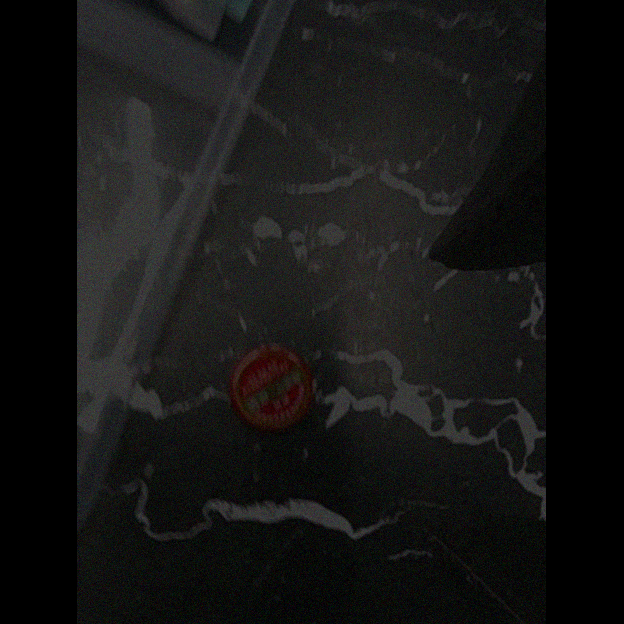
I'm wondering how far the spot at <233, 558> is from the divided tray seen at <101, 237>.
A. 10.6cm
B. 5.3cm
A
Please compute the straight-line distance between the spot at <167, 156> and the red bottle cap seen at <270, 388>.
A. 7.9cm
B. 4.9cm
A
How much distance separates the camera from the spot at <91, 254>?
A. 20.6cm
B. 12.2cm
A
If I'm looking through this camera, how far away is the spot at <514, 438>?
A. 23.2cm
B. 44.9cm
A
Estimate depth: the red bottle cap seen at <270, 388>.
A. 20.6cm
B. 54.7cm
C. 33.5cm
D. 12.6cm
A
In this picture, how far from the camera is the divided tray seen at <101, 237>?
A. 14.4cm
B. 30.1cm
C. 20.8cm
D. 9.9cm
C
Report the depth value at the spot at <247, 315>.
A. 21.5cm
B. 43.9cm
A
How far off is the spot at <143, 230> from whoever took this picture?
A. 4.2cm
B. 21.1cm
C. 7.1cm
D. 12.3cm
B
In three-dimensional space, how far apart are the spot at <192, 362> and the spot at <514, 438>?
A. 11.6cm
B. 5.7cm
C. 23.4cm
A
